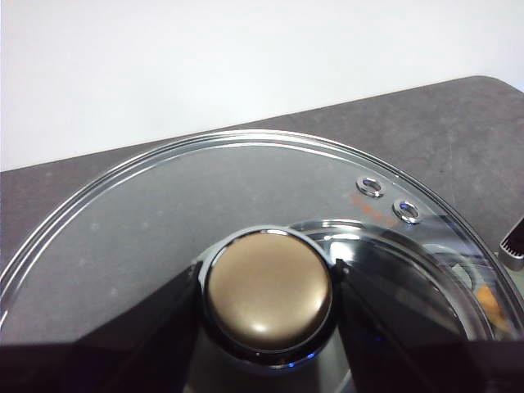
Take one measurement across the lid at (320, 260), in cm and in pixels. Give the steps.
Actual size ≈ 22.5 cm
Opposite edges: (11, 260), (495, 260)
Size in pixels = 495 − 11 = 484 px
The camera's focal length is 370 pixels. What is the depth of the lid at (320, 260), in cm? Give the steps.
Distance from the camera = focal length × actual size / size in pixels = 370 × 22.5 / 484 = 17.2 cm
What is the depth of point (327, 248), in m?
0.184
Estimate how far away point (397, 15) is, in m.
0.796
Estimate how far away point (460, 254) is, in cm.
18.0
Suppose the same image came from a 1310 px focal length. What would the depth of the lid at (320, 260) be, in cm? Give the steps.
Distance from the camera = focal length × actual size / size in pixels = 1310 × 22.5 / 484 = 60.9 cm
